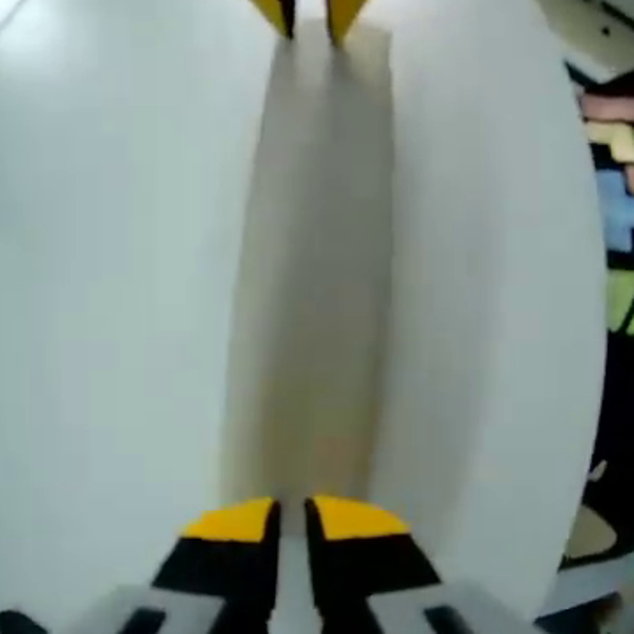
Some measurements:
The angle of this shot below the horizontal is 82 degrees.
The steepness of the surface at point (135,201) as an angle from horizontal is 0 degrees.
